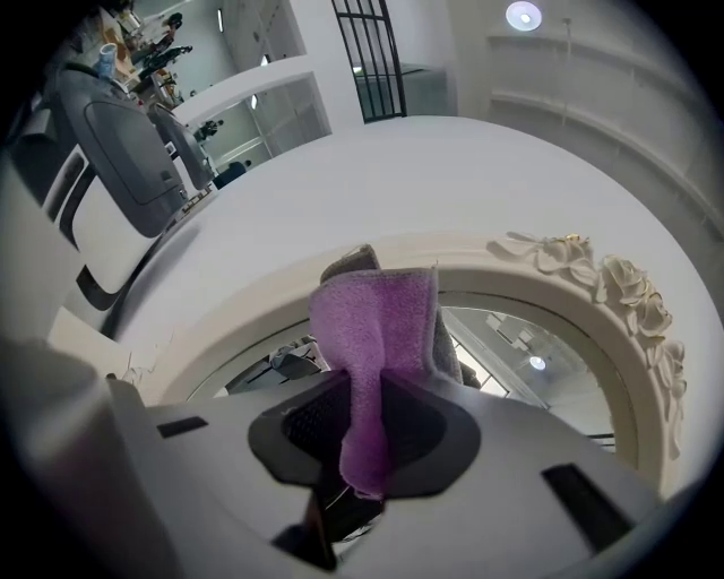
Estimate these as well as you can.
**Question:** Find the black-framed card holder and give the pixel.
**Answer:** Not visible

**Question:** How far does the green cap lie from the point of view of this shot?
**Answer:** Green cap not visible

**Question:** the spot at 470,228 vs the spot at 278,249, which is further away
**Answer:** The spot at 278,249

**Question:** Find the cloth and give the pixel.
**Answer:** 373,329

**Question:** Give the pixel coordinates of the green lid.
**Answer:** No green lid visible

